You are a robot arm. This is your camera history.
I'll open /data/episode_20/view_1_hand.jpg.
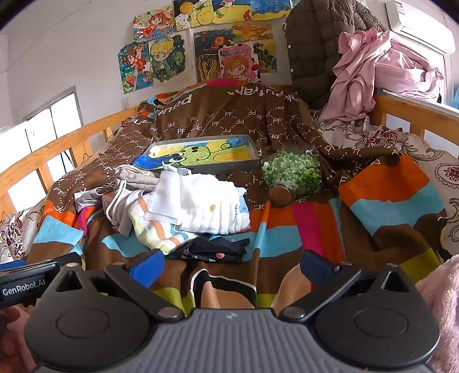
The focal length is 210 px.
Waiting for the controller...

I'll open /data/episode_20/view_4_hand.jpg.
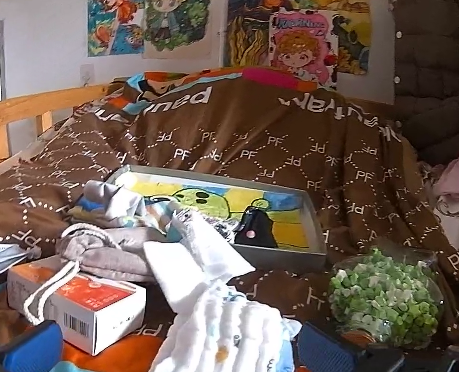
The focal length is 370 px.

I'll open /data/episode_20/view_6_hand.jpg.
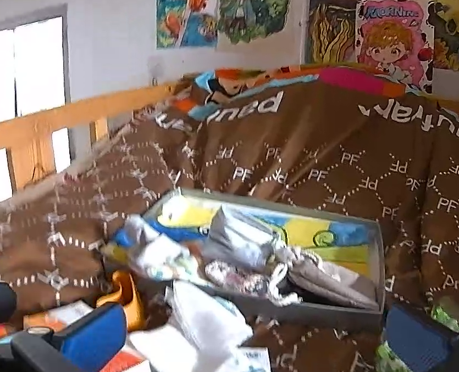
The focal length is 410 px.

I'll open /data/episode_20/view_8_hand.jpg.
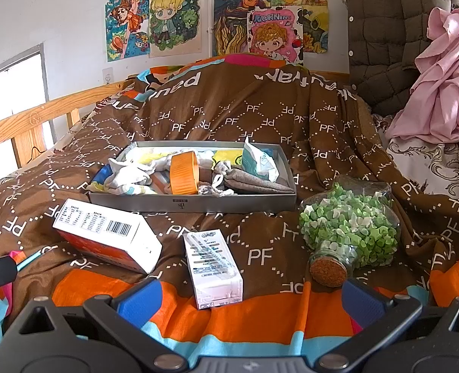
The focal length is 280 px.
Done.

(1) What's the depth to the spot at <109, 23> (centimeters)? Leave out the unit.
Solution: 117.7
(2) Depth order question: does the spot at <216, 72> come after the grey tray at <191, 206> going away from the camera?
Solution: yes
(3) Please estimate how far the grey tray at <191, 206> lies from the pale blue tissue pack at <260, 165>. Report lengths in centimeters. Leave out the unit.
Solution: 13.0
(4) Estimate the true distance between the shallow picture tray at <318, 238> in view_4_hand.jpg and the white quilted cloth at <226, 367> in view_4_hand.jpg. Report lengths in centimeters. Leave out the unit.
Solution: 30.2
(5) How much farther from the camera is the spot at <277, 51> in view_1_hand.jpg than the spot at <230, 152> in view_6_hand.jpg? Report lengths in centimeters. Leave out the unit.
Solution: 29.2
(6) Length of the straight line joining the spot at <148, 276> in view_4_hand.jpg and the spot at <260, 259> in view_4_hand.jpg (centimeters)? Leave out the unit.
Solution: 16.0
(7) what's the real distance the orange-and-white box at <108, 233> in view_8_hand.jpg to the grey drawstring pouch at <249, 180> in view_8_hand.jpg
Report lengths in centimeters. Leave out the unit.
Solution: 23.4
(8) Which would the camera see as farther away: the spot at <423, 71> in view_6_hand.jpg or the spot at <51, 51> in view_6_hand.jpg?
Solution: spot at <51, 51> in view_6_hand.jpg
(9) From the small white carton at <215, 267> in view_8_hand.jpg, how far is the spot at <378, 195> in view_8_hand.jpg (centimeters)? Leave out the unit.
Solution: 24.5
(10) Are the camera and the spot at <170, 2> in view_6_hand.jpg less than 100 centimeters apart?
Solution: no
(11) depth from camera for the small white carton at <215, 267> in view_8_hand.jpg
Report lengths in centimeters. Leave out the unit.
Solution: 30.3
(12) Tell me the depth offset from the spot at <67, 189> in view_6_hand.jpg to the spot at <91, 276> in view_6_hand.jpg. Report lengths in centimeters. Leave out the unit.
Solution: -19.2
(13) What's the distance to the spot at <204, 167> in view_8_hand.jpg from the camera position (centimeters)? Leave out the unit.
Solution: 49.3
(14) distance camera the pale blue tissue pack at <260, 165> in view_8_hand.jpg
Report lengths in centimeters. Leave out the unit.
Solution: 46.5
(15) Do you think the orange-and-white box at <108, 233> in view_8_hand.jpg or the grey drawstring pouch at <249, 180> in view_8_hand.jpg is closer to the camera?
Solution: orange-and-white box
